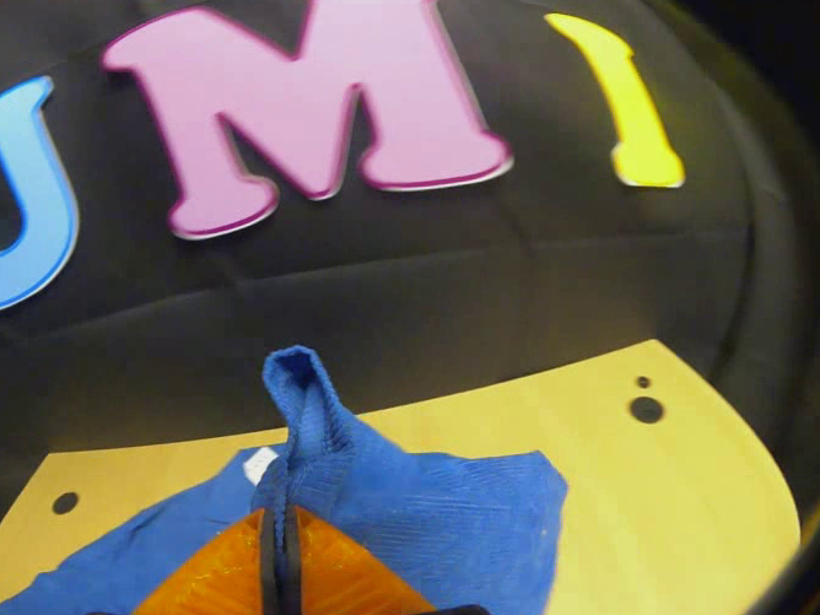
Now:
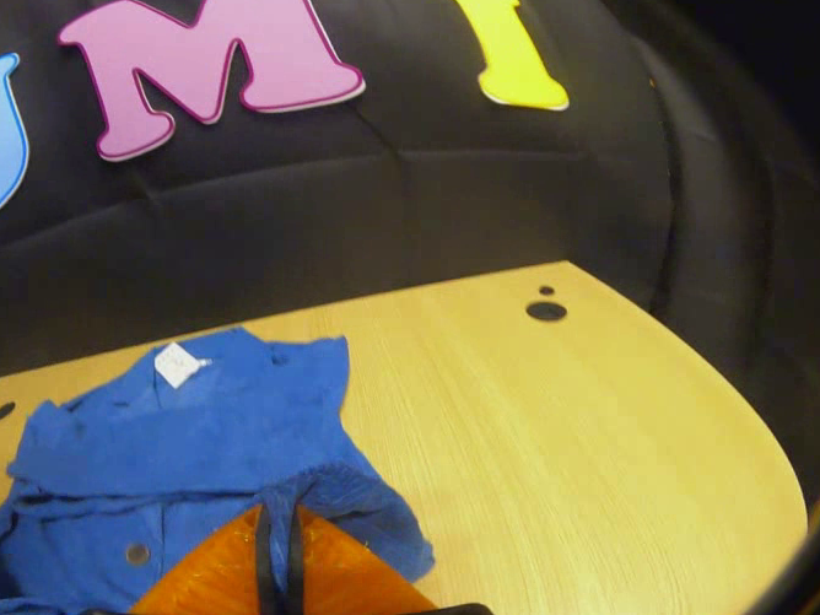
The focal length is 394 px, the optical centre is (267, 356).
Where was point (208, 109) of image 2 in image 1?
[320, 181]
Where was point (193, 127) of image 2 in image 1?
[299, 202]
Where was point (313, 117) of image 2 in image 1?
[447, 198]
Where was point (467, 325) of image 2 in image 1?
[576, 432]
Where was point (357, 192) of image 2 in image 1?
[481, 286]
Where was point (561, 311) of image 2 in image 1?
[655, 405]
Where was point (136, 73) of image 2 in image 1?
[221, 120]
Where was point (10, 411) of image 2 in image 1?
[74, 504]
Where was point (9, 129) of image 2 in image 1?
[47, 184]
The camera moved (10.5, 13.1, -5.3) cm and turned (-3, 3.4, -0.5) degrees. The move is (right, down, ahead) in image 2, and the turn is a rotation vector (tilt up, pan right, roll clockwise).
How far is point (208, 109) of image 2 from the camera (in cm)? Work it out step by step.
Same point in image 1: (320, 181)
Lens distortion: too large to triangulate
Depth ≈ 39.2 cm
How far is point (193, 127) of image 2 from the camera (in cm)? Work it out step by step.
Same point in image 1: (299, 202)
Lens distortion: too large to triangulate
Depth ≈ 41.0 cm
